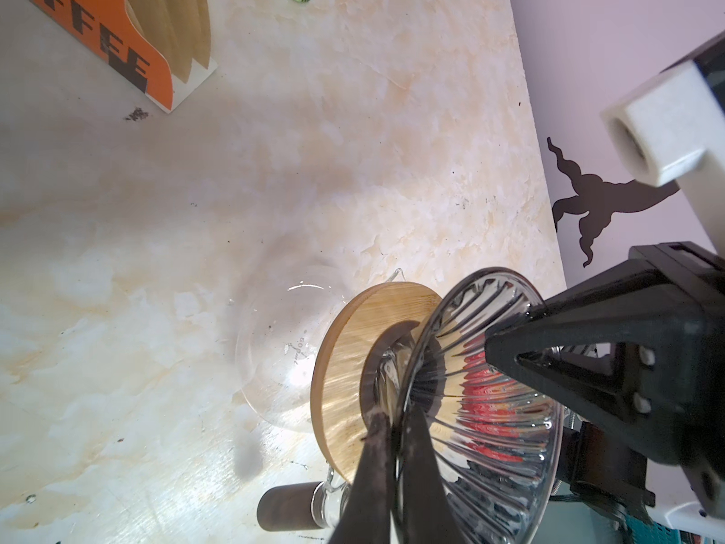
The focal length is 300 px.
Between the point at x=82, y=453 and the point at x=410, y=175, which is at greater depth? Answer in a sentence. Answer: The point at x=410, y=175 is further.
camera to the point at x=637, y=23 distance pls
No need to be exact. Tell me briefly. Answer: 41 cm, roughly.
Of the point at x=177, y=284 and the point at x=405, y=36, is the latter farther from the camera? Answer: Yes.
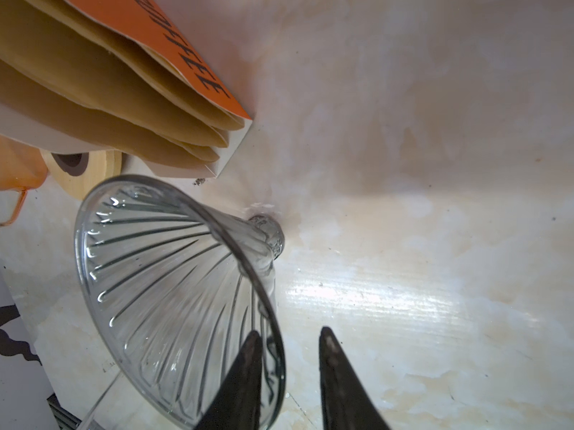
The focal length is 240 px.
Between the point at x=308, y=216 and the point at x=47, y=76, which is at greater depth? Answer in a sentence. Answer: The point at x=308, y=216 is further.
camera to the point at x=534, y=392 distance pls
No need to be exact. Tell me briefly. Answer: 13 cm, roughly.
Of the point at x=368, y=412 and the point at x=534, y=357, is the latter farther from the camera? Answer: Yes.
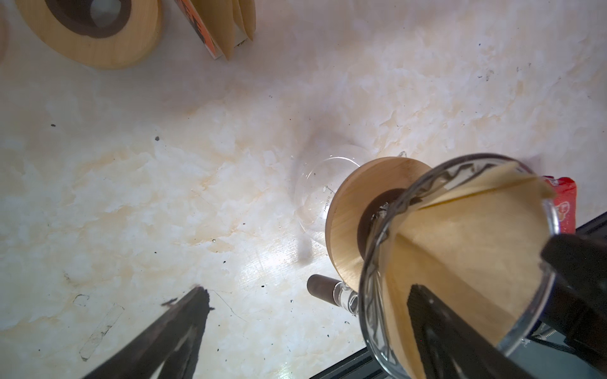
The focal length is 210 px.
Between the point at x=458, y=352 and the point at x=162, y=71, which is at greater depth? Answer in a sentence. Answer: The point at x=162, y=71 is further.
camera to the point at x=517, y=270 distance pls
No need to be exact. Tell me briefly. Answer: 11 cm, roughly.
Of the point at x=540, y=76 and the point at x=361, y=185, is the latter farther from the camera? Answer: No.
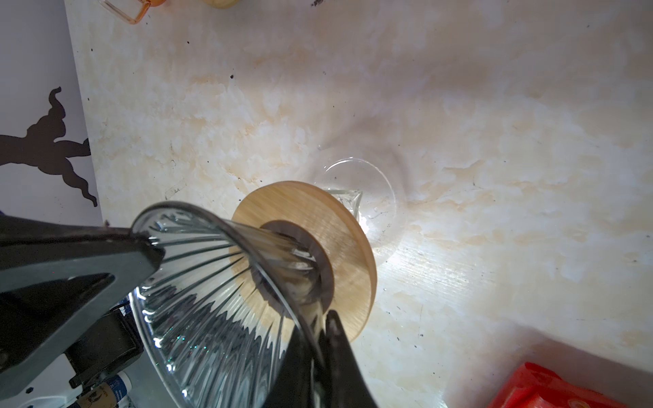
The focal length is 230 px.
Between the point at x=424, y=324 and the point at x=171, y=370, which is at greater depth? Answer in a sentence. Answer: The point at x=424, y=324 is further.
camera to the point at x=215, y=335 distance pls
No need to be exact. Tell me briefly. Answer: 13 cm, roughly.
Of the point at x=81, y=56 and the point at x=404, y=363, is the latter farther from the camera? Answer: No.
